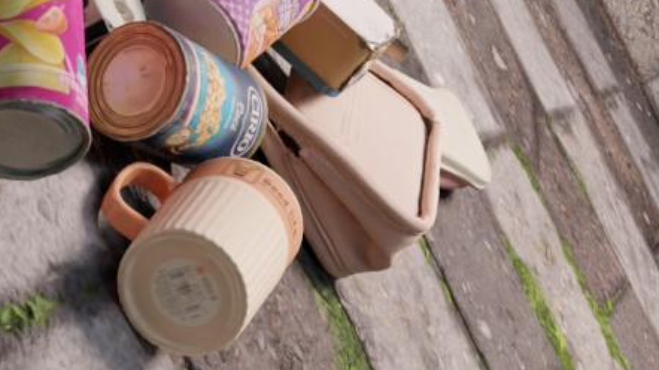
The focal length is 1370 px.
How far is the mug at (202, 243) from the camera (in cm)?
80.1
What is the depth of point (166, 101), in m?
0.815
